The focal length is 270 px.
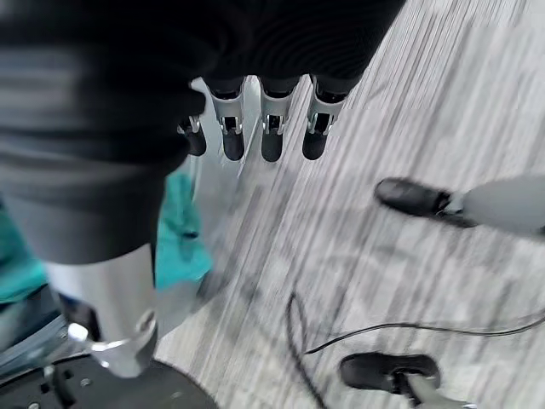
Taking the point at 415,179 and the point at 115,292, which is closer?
the point at 115,292

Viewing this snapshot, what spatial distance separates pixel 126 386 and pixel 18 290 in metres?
0.154

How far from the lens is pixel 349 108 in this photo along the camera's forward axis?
55.5 cm

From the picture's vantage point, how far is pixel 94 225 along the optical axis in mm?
55

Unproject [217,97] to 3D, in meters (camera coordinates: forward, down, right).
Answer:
(0.132, -0.059, -0.021)

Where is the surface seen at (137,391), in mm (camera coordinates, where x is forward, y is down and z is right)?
(312, 203, -142)

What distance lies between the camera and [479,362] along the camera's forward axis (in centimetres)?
49.1

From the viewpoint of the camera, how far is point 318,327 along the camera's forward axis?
55.5 centimetres

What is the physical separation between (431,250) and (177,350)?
1.949 feet

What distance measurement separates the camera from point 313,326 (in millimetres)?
557

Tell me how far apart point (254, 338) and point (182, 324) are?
7.08 inches

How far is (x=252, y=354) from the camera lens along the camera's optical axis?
588mm

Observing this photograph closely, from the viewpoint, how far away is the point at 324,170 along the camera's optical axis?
22.05 inches

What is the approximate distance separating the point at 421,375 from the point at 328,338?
0.585 ft

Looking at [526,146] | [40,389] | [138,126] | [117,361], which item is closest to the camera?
[138,126]

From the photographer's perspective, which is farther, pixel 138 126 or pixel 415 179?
pixel 415 179

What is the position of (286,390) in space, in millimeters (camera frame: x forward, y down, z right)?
(569, 367, 57)

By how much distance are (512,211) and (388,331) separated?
315 mm

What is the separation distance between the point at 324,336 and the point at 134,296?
0.561m

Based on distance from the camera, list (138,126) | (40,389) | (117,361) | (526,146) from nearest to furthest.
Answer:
(138,126)
(117,361)
(40,389)
(526,146)

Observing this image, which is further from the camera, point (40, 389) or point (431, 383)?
point (431, 383)

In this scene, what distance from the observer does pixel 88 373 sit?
0.952 feet

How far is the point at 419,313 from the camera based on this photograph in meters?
0.516
